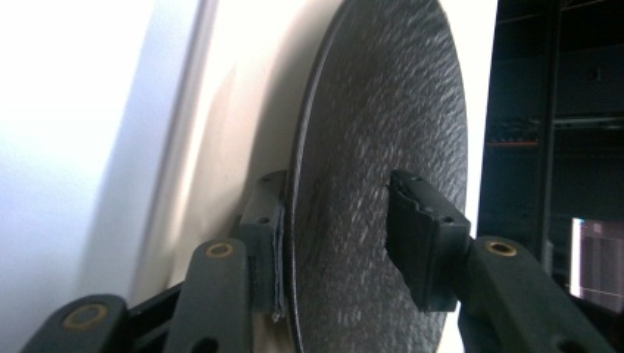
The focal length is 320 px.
Query: Quick one: depth of the spot at pixel (521, 78)? A rough figure will do.
Result: ~1374 mm
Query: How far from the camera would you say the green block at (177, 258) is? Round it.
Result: I can't answer that: there isn't a green block in the photo.
Query: Point to the plate, then give the depth in mm.
Result: (383, 147), 144 mm
